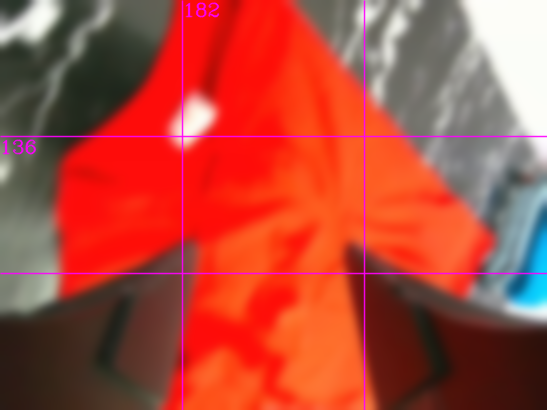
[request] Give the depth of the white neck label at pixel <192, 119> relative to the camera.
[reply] 7.9 in
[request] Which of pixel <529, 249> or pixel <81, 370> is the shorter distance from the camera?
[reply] pixel <81, 370>
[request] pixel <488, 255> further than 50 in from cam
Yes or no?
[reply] no
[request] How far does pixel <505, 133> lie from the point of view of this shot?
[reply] 20.1 in
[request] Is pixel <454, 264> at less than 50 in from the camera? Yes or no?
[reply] yes
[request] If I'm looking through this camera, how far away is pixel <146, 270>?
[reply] 4.1 in
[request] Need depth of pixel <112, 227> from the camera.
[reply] 8.2 in
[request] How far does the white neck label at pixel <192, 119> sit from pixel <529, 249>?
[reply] 25.8 in
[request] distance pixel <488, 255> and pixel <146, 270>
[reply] 26.5 in
